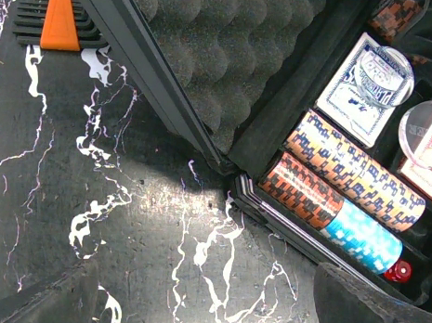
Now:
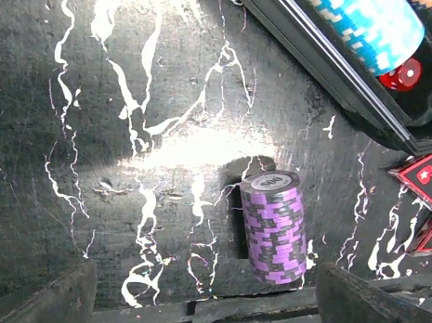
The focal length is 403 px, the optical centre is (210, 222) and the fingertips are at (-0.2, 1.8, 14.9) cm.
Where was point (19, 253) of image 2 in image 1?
out of view
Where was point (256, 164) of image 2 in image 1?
out of view
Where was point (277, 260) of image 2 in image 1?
out of view
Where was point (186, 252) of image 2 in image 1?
out of view
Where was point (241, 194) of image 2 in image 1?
out of view
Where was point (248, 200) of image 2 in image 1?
out of view
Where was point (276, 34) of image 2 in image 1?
[306, 254]
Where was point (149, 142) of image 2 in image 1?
out of view
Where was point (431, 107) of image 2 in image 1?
[424, 291]
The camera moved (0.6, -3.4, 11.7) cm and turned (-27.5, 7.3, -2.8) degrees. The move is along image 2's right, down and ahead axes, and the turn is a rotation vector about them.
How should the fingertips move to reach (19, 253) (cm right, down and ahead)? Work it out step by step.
Match in image 1: out of view, so can't triangulate
Depth ≈ 24.7 cm
Right of the camera = (x - centre x) * depth / focal length = (19 - 210) * 24.7 / 403 = -11.7 cm
Down from the camera = (y - centre y) * depth / focal length = (253 - 222) * 24.7 / 403 = 1.9 cm
From the fingertips = (right, down, depth) - fingertips = (-11.7, 1.9, 24.7) - (-0.2, 1.8, 14.9) = (-11.5, 0.1, 9.8) cm
Is that point where the fingertips would close? no
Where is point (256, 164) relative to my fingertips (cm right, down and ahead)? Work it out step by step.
Match in image 1: out of view, so can't triangulate
Depth ≈ 27.3 cm
Right of the camera = (x - centre x) * depth / focal length = (256 - 210) * 27.3 / 403 = 3.1 cm
Down from the camera = (y - centre y) * depth / focal length = (164 - 222) * 27.3 / 403 = -3.9 cm
From the fingertips = (right, down, depth) - fingertips = (3.1, -3.9, 27.3) - (-0.2, 1.8, 14.9) = (3.3, -5.7, 12.4) cm
Is that point where the fingertips would close? no
